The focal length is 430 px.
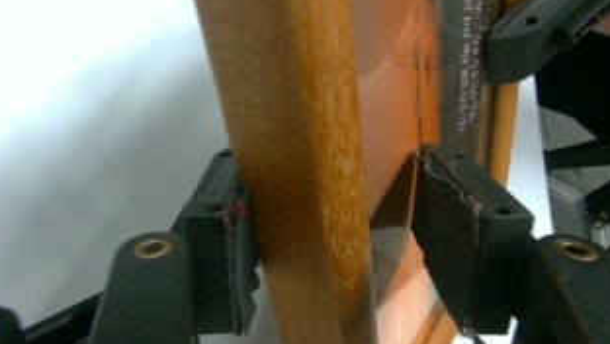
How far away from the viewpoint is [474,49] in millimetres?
120

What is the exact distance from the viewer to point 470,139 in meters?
0.144

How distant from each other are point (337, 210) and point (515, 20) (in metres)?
0.073

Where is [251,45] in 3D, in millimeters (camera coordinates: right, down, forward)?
(-8, -19, 64)

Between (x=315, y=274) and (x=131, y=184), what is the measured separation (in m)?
0.109

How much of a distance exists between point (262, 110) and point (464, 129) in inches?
3.52

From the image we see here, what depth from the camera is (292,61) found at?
0.202ft

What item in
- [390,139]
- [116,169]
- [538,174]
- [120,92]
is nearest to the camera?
[390,139]

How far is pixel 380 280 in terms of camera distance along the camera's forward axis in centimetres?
10.3

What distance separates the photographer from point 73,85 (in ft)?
0.582

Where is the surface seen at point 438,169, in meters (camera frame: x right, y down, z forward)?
(0.030, -0.001, 0.095)

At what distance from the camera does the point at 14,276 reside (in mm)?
132

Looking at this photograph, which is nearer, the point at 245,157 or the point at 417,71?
the point at 245,157

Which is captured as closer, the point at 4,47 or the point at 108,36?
the point at 4,47

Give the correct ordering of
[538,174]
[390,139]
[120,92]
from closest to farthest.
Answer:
[390,139], [120,92], [538,174]

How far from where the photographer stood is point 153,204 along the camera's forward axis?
0.162m

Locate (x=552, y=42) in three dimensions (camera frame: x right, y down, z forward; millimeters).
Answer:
(68, -36, 116)

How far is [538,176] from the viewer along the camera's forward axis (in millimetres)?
261

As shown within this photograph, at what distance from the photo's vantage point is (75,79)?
0.589 feet

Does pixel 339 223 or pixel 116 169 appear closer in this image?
pixel 339 223

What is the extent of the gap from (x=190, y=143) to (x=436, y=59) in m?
0.113

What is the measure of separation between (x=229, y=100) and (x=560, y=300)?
0.059 meters
